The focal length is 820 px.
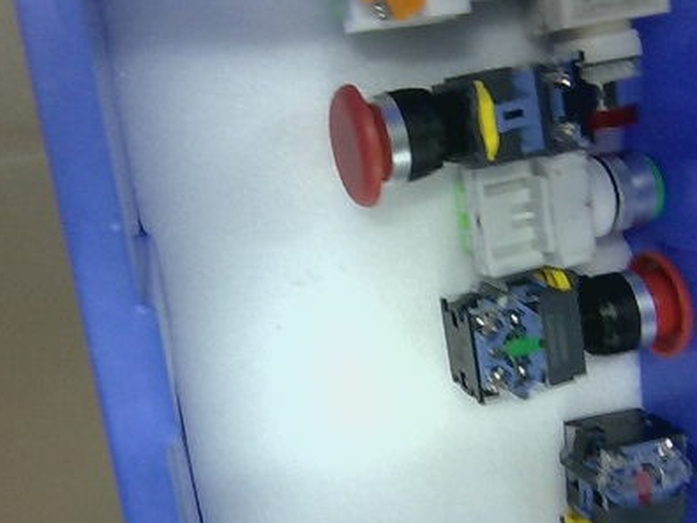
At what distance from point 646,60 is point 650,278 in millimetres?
78

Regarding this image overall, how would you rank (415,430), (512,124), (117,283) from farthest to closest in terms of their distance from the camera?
(415,430) → (512,124) → (117,283)

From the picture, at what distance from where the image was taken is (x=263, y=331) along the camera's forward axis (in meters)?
0.292

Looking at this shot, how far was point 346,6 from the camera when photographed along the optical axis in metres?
0.255

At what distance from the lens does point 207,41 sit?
0.271m

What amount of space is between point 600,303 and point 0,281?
211mm

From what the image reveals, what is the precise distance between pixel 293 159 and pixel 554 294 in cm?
10.1

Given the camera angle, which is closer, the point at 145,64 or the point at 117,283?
the point at 117,283

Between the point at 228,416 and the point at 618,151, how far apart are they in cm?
17.3

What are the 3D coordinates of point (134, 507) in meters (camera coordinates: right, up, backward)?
(-0.054, -0.062, -0.201)

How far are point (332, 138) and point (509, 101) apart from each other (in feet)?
0.199

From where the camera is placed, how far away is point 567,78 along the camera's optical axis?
0.864 feet

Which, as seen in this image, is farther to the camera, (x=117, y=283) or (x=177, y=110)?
(x=177, y=110)

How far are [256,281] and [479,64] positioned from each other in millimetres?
111

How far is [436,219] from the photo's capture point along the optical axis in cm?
29.9

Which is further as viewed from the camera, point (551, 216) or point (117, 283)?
point (551, 216)

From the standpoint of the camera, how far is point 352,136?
25.9 centimetres

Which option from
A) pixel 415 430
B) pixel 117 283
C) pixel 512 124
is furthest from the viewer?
pixel 415 430

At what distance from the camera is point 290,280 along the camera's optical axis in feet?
0.957

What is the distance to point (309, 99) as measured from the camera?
28.2cm

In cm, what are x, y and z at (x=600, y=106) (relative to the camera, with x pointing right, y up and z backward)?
(8.7, 5.3, -28.6)

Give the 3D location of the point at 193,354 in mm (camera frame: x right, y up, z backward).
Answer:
(-55, -33, -287)

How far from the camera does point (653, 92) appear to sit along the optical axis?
0.296 meters
